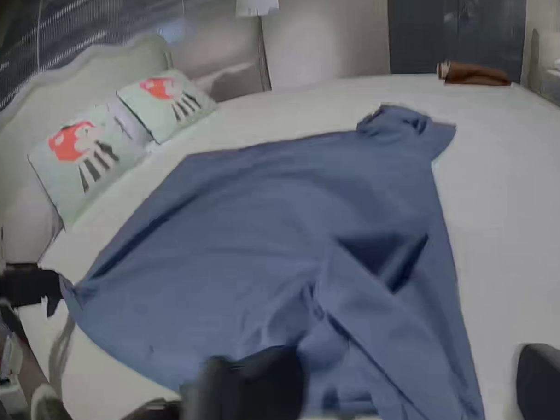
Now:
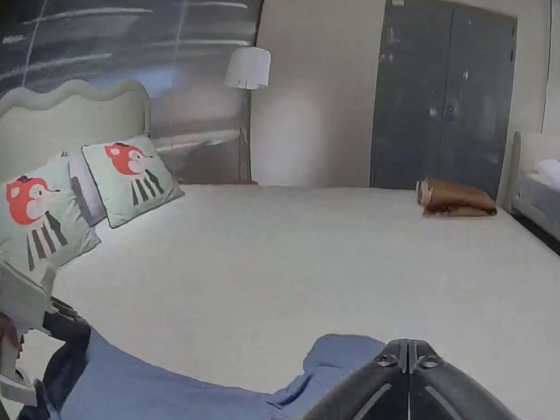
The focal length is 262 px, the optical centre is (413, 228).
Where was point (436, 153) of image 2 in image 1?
[455, 54]
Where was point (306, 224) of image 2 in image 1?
[343, 97]
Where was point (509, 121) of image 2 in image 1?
[526, 21]
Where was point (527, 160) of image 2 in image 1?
[546, 57]
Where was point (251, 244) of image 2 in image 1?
[299, 112]
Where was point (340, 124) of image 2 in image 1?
[355, 35]
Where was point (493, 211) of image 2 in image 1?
[508, 82]
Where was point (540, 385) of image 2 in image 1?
[543, 156]
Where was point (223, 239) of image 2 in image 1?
[273, 116]
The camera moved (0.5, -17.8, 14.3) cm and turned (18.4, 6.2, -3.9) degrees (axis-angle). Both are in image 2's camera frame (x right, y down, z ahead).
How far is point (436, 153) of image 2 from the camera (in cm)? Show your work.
Same point in image 1: (455, 54)
Lens distortion: too large to triangulate
Depth by eye: about 271.9 cm
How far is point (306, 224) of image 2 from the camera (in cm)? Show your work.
Same point in image 1: (343, 97)
Lens distortion: too large to triangulate
Depth by eye: about 71.9 cm
